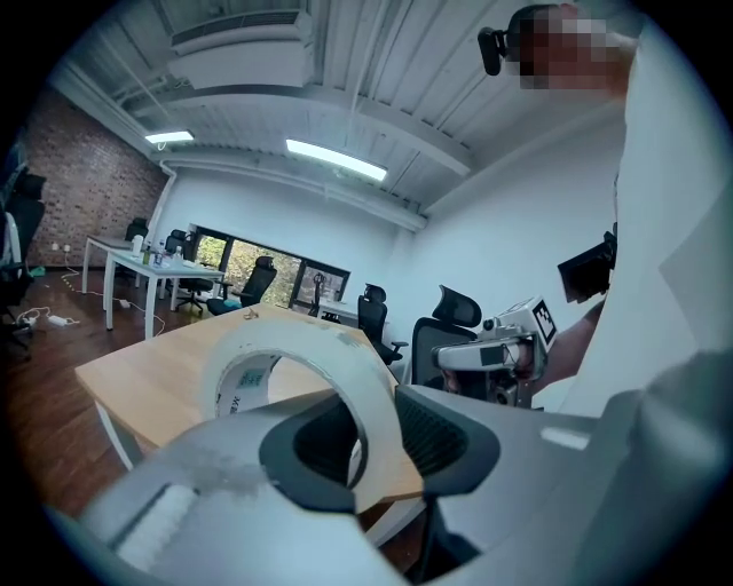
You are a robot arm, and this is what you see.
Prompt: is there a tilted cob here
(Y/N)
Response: N.

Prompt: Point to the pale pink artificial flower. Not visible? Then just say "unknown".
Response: unknown

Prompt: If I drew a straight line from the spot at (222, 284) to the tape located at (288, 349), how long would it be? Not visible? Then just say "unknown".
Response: About 2.29 m.

